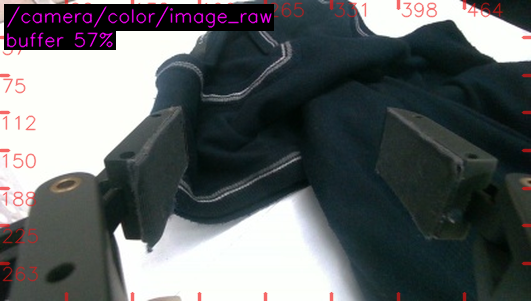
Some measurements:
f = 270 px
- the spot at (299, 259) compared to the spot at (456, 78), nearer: The spot at (299, 259)
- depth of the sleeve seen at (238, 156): 8.5 inches
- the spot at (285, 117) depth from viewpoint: 9.5 inches
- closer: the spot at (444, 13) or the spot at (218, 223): The spot at (218, 223)
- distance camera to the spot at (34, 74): 10.7 inches
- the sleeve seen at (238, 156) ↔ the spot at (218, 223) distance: 2.2 inches
